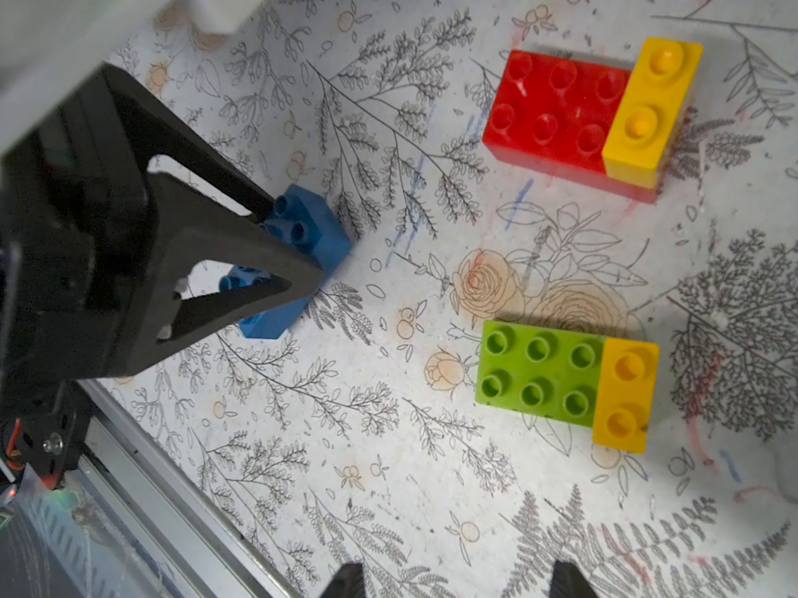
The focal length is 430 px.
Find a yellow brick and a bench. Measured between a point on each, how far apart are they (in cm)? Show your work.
Yellow brick: pixel (626, 394), depth ≈ 13.2 cm
Bench: pixel (779, 556), depth ≈ 14.1 cm
Gap in the image plane ≈ 7.5 cm
Depth gap = 14.1 - 13.2 = 0.9 cm
Straight-line distance = √(gap in the image plane² + depth gap²) = √(7.5² + 0.9²) = 7.6 cm
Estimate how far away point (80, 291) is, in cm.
10.3
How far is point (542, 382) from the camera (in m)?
0.16
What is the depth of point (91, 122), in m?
0.12
